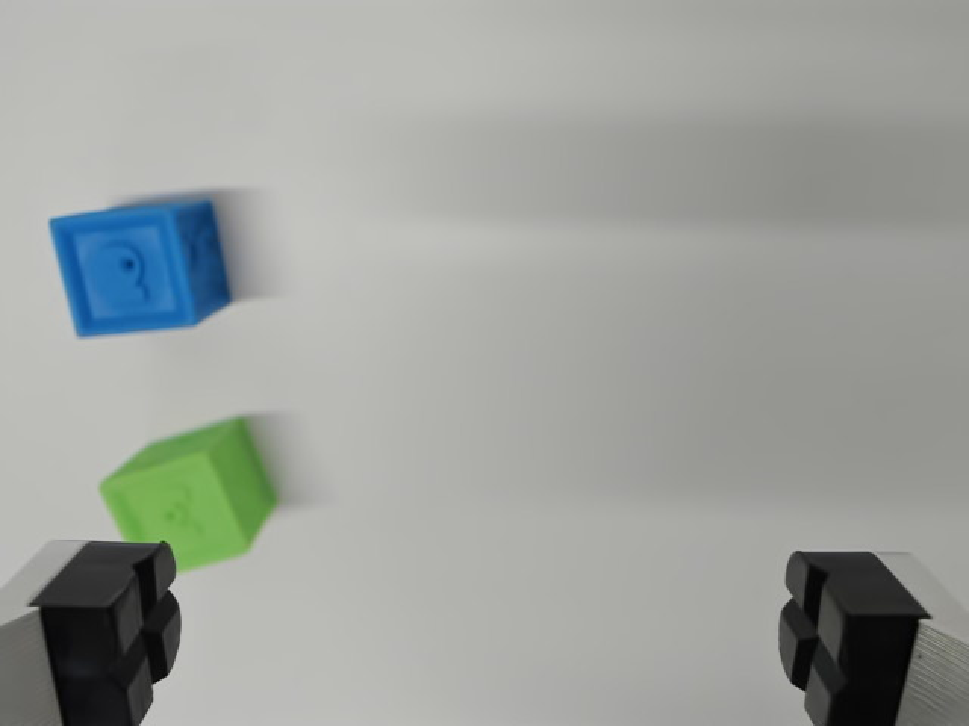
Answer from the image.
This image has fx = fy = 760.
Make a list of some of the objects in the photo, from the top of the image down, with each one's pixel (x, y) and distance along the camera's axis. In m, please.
- blue cube block: [123, 269], 0.339 m
- green cube block: [206, 493], 0.367 m

